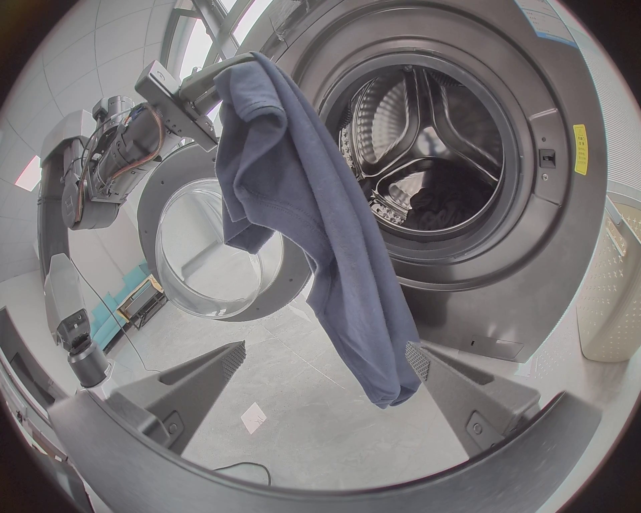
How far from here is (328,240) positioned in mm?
160

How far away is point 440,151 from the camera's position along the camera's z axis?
35.0cm

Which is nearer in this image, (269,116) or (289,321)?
(269,116)

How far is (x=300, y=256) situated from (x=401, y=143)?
1.376ft

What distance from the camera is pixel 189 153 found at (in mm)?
253

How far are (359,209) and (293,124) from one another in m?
0.09

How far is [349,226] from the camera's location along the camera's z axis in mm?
130

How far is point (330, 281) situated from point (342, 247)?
65 mm

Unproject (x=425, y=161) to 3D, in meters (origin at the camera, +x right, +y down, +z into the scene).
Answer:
(0.287, -0.260, 0.398)

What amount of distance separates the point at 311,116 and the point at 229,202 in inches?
4.03

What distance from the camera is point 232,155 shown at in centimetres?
12.2

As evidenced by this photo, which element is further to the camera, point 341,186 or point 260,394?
point 260,394

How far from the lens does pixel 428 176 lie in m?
0.42

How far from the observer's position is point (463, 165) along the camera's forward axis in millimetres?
338

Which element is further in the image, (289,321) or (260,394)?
(289,321)

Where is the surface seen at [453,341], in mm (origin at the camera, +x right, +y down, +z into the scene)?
(334, 218, 343)

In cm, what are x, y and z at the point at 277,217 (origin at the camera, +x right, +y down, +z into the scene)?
(-3.8, -3.3, 14.6)

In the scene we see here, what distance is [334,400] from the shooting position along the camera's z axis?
15.60 inches

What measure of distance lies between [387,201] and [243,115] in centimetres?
55.2

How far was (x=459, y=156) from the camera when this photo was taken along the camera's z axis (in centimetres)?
32.8

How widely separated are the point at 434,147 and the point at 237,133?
0.47 metres

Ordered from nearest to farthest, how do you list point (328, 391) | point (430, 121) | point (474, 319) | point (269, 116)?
1. point (269, 116)
2. point (474, 319)
3. point (430, 121)
4. point (328, 391)

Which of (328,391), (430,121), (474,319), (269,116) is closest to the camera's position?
(269,116)
